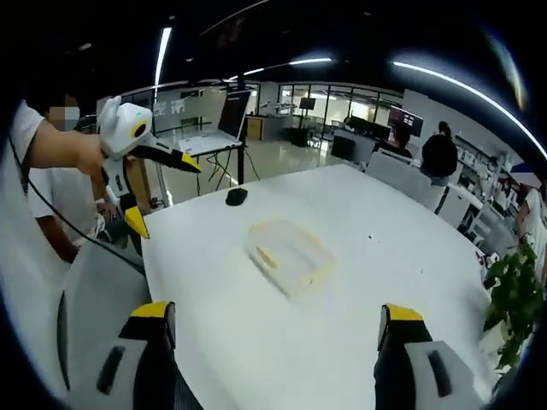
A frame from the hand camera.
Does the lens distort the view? Yes, strong fisheye distortion.
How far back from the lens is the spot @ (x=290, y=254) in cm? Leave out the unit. 43.1
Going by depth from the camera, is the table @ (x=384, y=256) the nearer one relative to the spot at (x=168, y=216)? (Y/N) Y
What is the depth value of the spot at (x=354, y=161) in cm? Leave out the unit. 370.6
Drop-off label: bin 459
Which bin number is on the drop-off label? The drop-off label says bin 459.
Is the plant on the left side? No, it's on the right.
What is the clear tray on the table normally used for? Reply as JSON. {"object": "clear tray", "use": "holding small items"}
